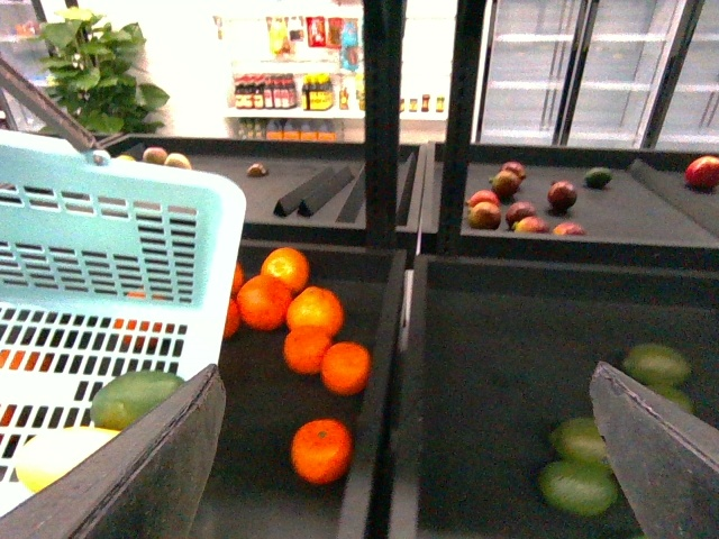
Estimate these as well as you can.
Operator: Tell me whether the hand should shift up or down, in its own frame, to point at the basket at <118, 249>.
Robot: You'd move down.
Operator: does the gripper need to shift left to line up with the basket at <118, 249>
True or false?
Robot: true
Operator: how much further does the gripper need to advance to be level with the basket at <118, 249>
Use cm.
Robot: I'd say 32.4 cm.
